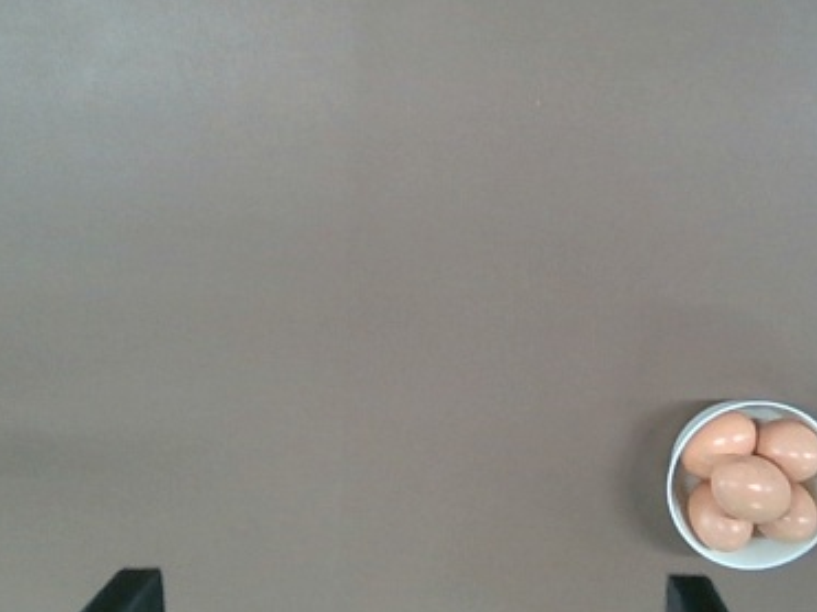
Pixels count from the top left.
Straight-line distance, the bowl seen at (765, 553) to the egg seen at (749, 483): 7.0 cm.
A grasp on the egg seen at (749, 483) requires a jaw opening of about 4.9 cm.
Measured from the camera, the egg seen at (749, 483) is 55.2 cm away.
